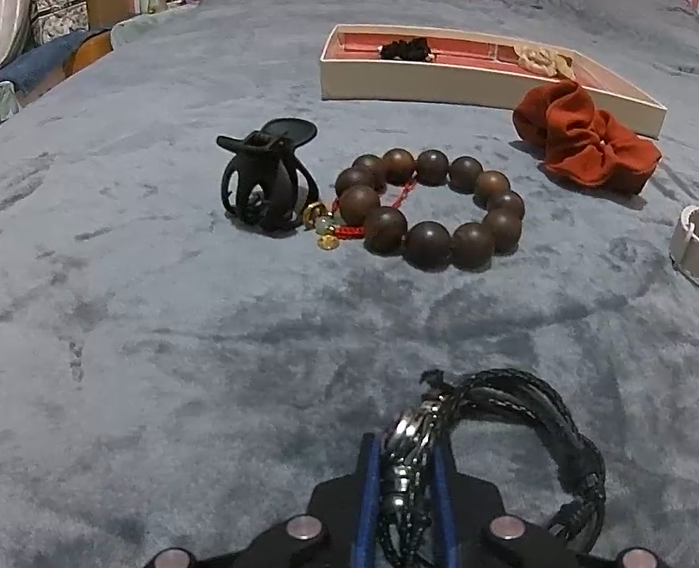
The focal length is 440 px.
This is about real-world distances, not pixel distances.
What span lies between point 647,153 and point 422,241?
0.521 feet

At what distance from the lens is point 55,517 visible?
99 mm

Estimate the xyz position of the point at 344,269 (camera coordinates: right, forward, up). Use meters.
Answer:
(-0.002, 0.180, 0.006)

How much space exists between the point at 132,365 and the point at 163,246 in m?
0.069

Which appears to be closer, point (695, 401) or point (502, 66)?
point (695, 401)

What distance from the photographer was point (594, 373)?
137 mm

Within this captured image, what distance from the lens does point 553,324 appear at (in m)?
0.156

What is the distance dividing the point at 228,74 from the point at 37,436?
0.409 meters

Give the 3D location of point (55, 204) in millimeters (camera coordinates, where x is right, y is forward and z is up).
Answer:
(-192, 232, 56)

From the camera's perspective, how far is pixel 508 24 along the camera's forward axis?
81.2 cm

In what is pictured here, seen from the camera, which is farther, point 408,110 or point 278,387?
point 408,110

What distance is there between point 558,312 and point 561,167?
11.5cm

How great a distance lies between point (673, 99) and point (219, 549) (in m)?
0.785

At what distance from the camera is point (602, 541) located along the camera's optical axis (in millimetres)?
92

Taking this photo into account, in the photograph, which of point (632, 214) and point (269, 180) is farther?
point (632, 214)

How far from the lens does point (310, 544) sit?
0.220ft

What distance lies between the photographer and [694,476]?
0.327 ft

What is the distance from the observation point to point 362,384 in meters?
0.141

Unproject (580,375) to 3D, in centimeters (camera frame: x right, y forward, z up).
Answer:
(8.2, 13.7, -3.2)

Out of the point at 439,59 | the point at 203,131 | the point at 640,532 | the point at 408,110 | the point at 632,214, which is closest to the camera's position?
the point at 640,532

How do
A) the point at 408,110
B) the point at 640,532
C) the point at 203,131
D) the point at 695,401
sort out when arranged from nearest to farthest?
the point at 640,532
the point at 695,401
the point at 203,131
the point at 408,110

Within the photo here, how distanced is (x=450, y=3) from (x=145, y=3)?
1.520 m

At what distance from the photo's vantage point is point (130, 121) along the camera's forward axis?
331mm
